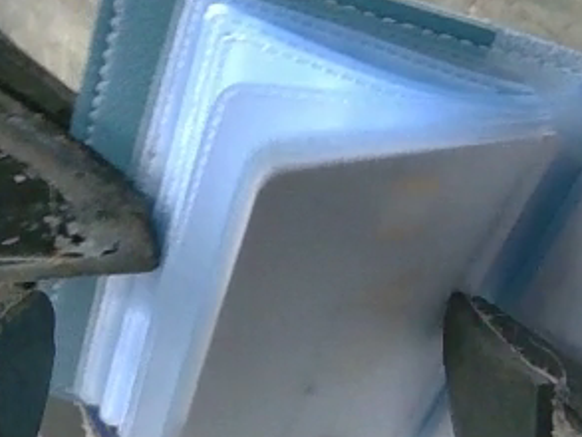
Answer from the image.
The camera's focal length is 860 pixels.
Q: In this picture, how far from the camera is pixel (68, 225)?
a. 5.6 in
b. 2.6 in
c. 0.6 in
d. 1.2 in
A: a
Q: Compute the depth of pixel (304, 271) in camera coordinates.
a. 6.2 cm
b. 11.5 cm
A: b
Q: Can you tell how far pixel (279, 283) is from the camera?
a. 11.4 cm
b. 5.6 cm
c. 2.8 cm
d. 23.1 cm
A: a
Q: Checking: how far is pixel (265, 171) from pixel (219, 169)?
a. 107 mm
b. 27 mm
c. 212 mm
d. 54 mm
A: b
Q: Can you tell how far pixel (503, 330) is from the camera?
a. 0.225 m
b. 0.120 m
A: b
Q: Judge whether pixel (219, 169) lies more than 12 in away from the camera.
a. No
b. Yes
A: a
